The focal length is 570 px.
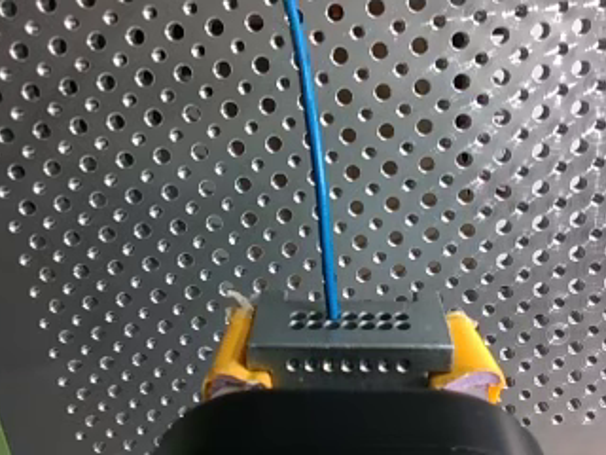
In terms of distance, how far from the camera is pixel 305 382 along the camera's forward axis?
116 millimetres

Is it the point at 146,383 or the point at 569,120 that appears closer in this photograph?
the point at 569,120

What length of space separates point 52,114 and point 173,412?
0.182m

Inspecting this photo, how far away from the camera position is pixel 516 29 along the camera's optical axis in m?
0.270

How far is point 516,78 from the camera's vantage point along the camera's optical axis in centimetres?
27.6

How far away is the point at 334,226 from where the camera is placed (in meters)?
0.307

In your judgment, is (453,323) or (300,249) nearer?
(453,323)

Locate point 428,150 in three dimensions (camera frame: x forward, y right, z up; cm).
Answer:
(29.1, 6.5, 4.0)

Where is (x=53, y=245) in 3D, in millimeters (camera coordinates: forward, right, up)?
(325, -136, -10)

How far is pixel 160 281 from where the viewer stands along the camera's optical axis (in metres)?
0.326

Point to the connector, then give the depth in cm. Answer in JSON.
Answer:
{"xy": [351, 332], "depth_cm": 11.4}

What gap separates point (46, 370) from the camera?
0.349 m

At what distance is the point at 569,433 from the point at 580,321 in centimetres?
7.4

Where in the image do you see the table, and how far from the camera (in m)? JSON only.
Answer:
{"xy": [553, 190], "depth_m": 0.290}

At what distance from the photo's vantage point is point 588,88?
27.5 centimetres

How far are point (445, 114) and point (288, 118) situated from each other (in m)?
0.080

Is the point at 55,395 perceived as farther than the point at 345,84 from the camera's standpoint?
Yes

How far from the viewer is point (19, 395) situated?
0.356 m

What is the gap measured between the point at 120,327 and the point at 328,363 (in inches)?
9.82

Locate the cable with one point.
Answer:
(317, 162)
